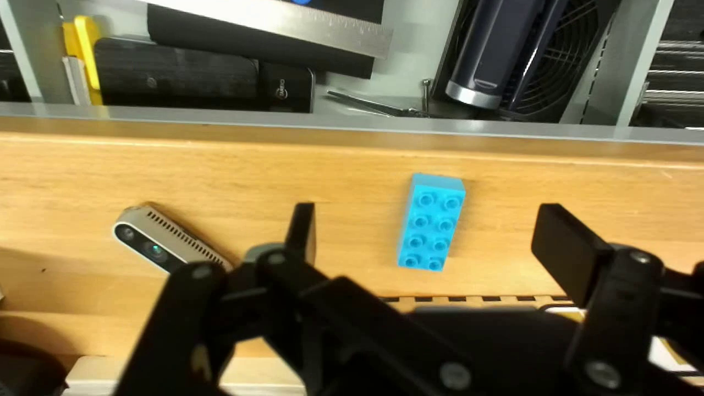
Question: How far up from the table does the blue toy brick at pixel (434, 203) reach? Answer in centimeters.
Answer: It's 2.5 centimeters tall.

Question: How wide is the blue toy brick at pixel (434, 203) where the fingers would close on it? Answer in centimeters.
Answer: I'd put it at 3.3 centimeters.

